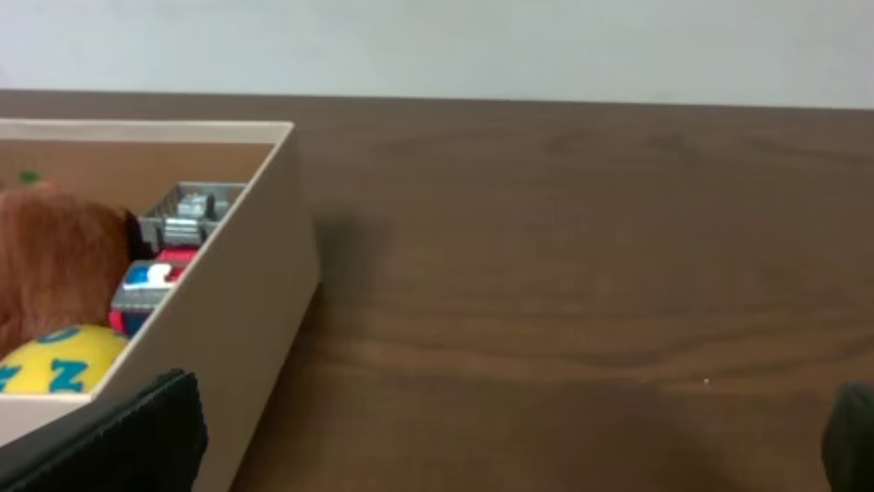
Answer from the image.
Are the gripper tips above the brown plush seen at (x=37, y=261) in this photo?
No.
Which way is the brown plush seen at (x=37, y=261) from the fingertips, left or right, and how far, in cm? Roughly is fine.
Roughly 20 centimeters to the left for the brown plush seen at (x=37, y=261).
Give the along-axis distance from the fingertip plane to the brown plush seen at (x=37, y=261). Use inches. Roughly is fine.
Roughly 6 inches.
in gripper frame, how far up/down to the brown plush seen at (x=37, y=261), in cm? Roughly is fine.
In the end effector's frame, the vertical correction needed to align with the brown plush seen at (x=37, y=261) is 7 centimeters down.
